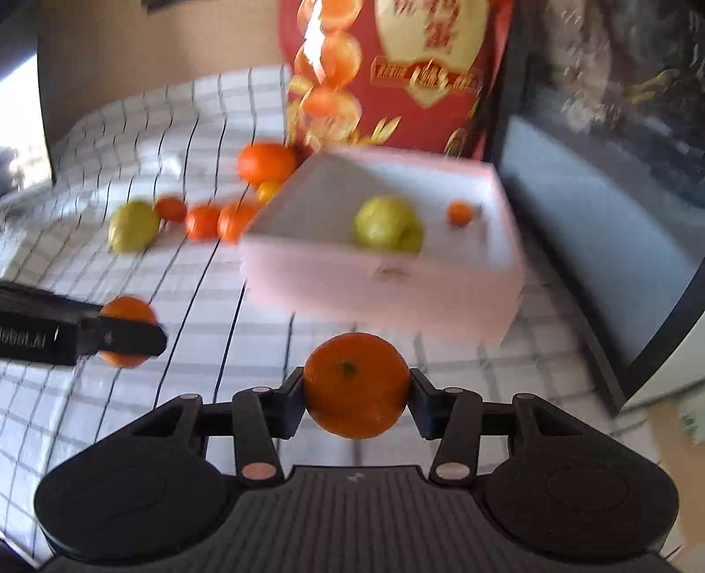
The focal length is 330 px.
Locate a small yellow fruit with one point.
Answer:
(268, 191)

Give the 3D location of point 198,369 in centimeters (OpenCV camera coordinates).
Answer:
(-11.2, 5.1, 21.1)

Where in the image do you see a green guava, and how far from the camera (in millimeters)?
(132,226), 285 millimeters

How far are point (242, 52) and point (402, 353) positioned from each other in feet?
1.46

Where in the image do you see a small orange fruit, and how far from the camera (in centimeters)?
[459, 213], 33.4 centimeters

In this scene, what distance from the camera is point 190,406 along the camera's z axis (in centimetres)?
7.5

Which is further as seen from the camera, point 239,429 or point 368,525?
point 239,429

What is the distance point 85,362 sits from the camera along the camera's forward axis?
0.20m

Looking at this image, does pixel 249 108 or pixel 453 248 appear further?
pixel 249 108

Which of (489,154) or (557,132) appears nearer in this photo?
(557,132)

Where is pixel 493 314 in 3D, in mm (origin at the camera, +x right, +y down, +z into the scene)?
(94, 12, 211)

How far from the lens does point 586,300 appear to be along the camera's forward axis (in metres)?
0.22

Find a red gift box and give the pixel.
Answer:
(397, 66)

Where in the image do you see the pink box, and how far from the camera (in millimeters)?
(375, 287), 219 millimeters

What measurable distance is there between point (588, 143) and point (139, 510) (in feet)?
1.39

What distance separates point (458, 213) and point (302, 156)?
21.2 centimetres

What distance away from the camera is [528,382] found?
0.663 feet

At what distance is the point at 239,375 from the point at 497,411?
0.18m

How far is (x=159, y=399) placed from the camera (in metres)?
0.19

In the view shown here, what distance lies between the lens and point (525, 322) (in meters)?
0.24

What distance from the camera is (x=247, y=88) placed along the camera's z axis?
15.02 inches

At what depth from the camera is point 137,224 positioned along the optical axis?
0.947ft

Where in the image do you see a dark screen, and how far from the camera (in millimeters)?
[595,212], 202 millimeters
